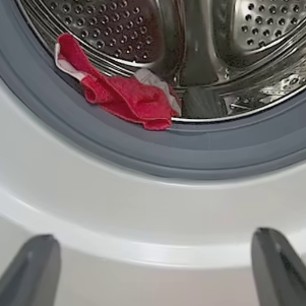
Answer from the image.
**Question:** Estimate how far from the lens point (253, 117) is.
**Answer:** 393 mm.

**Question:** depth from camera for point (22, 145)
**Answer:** 341 mm.

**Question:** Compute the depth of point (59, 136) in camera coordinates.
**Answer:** 340 mm.

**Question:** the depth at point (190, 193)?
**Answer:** 371 mm.

